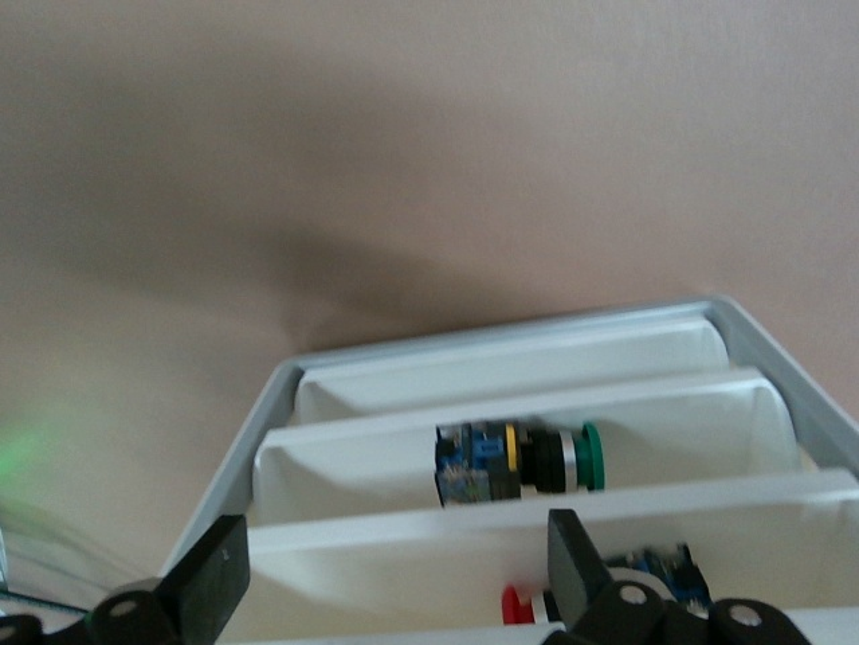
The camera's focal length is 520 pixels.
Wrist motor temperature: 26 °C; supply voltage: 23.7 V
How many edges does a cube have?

A cube has 12 edges.

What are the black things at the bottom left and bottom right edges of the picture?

gripper fingers

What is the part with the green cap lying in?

a white tray compartment

Give the lateral move that would center the gripper on the green-capped button at pixel (516, 461).

Right by 4.7 cm

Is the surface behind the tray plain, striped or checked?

plain

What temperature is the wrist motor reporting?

The wrist motor is reporting 26 °C.

Gripper aimed at the point at pixel (403, 558), within 1.4 cm?

No

Along the line the hand is pointing, how far ahead of the fingertips does the point at pixel (403, 558) lie?

Approximately 4.0 cm

How far past the fingertips, in the pointing direction, is the green-capped button at pixel (516, 461)?

Approximately 6.7 cm

